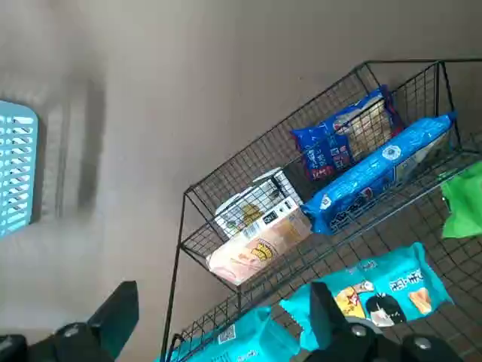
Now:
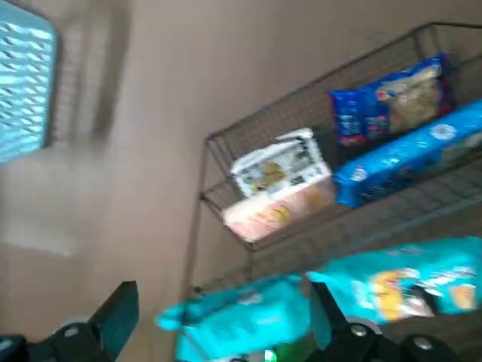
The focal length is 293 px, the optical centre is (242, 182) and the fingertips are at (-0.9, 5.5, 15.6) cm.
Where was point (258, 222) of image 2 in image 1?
[241, 264]
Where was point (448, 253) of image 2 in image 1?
[397, 262]
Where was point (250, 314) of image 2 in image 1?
[228, 351]
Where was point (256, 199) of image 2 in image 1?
[234, 240]
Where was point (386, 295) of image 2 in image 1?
[349, 311]
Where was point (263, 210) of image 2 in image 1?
[244, 250]
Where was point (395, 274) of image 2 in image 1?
[354, 289]
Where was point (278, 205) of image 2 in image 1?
[256, 243]
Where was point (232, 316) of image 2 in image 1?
[209, 356]
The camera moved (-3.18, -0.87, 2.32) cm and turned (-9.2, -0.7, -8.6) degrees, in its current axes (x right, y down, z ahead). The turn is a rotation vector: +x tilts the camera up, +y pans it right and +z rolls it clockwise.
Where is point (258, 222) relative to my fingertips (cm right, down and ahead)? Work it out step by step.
In image 1: (241, 264)
Lens distortion: small
Without the rotation = (241, 264) rotated by (9.2, 0.7, 8.6) degrees = (236, 214)
Parallax in x = 236 − 258 = -22 px
Pixels from centre = 236 − 242 = -6 px
Depth = (focal length × move right − pixels from centre × move ahead) / parallax = (293 × (-3.18) − (-6) × 2.32) / (-22) = (-931.74 − (-13.92)) / (-22) = -917.82 / (-22) = 41.7 cm
Right of the camera ≈ 2.4 cm
Down from the camera ≈ 5.8 cm
From the fingertips = (right, down, depth) − fingertips = (2.4, 5.8, 41.7) − (-0.9, 5.5, 15.6) = (3.3, 0.3, 26.1) cm
If I closed now, would that point be between the fingertips? no
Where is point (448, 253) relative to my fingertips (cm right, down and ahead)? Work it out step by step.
In image 1: (397, 262)
Lens distortion: small
Without the rotation = (397, 262) rotated by (9.2, 0.7, 8.6) degrees = (386, 235)
Parallax in x = 386 − 448 = -62 px
Pixels from centre = 386 − 242 = 144 px
Depth = (focal length × move right − pixels from centre × move ahead) / parallax = (293 × (-3.18) − 144 × 2.32) / (-62) = (-931.74 − 334.08) / (-62) = -1265.82 / (-62) = 20.4 cm
Right of the camera ≈ 14.5 cm
Down from the camera ≈ 5.1 cm
From the fingertips = (right, down, depth) − fingertips = (14.5, 5.1, 20.4) − (-0.9, 5.5, 15.6) = (15.4, -0.4, 4.8) cm
If I closed now, would that point be between the fingertips? no
